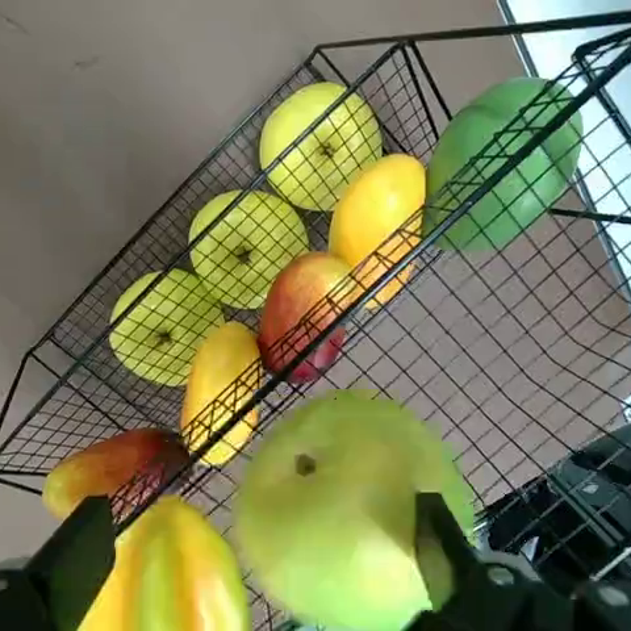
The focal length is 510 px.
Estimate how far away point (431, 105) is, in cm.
52.8
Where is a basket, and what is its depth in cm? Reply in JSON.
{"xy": [518, 345], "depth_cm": 61.2}
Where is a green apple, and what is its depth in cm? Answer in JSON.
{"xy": [313, 176], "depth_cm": 43.8}
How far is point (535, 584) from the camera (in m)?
0.10
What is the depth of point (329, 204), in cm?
45.5
